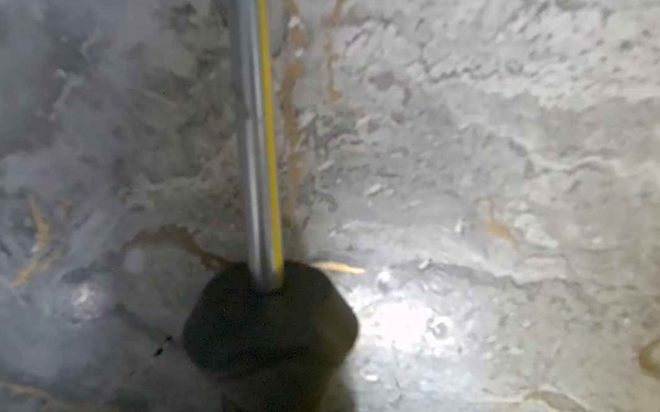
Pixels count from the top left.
### I need the actual distance from pixel <16, 74> to pixel <209, 255>, not the on-screen one.
4.5 centimeters

### I need the actual distance from pixel <486, 84> to pixel <506, 307>, not the on-screen one.
4.4 centimeters

### I need the actual distance from pixel <439, 178> to pixel <178, 2>, not the on-screen one.
5.6 centimeters

### For this image, determine the depth of pixel <437, 110>.
8.2 centimeters

